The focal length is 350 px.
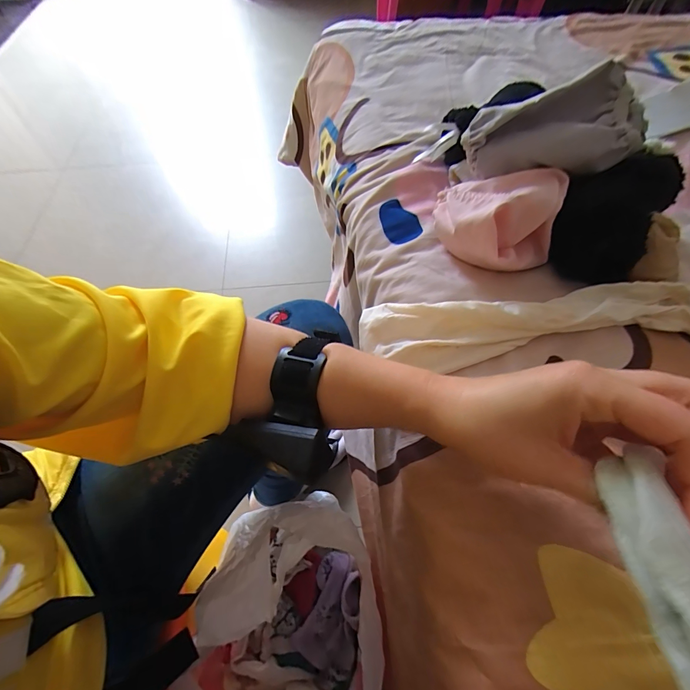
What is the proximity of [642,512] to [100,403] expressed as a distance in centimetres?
29.5

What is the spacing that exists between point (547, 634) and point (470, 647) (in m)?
0.04

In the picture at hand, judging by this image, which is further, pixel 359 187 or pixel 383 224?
pixel 359 187

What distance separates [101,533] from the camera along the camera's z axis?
329mm

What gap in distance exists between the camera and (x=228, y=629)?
338 millimetres

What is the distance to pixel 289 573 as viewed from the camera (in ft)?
1.76

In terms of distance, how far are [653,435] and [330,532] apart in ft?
1.02

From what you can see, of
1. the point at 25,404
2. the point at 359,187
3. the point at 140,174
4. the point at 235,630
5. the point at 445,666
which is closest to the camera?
the point at 25,404

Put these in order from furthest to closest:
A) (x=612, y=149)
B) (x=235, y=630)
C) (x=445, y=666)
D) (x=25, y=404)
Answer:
(x=235, y=630) → (x=612, y=149) → (x=445, y=666) → (x=25, y=404)

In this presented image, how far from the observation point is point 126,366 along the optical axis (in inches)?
8.84

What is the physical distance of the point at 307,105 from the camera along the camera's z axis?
2.127ft

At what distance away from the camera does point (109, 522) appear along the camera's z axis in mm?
331

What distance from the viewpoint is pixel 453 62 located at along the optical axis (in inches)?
21.39

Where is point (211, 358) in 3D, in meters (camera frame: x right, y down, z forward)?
(-0.095, 0.009, 0.250)

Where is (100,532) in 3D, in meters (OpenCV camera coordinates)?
(-0.229, 0.176, 0.329)

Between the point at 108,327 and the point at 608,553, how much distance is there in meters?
0.34

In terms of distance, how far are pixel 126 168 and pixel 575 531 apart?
140.3 cm

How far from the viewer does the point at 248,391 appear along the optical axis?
0.26 metres

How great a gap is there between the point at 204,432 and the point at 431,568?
0.622 ft

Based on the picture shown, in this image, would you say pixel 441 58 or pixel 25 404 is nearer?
pixel 25 404

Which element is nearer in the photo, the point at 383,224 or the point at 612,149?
the point at 612,149

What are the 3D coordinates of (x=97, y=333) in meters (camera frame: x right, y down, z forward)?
(-0.151, -0.007, 0.214)

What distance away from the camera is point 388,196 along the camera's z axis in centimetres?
39.4
